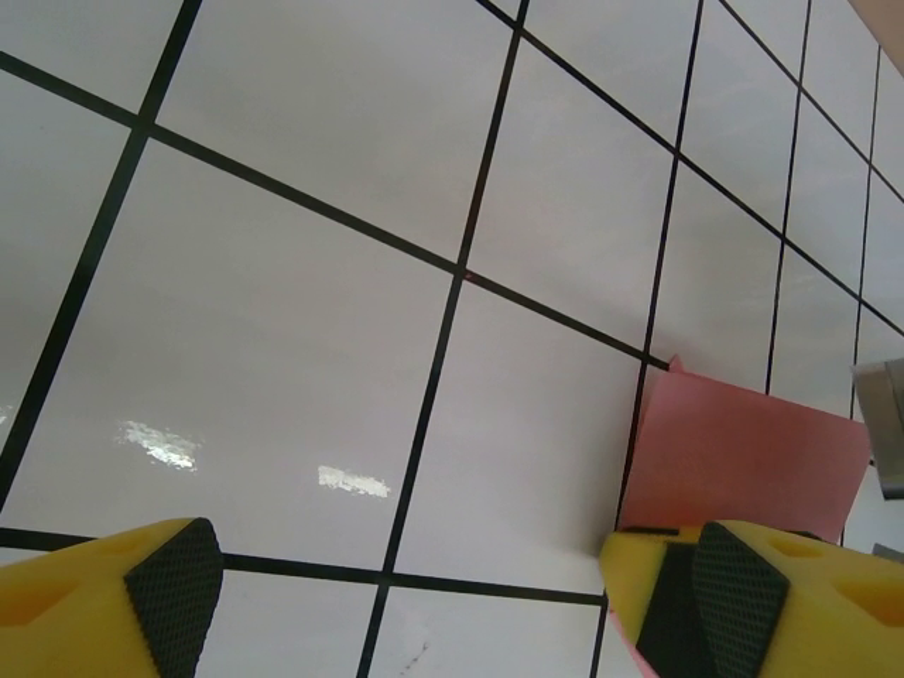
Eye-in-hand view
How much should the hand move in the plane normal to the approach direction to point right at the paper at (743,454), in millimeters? right 118, down 69
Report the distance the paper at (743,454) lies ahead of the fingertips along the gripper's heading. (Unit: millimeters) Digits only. 115
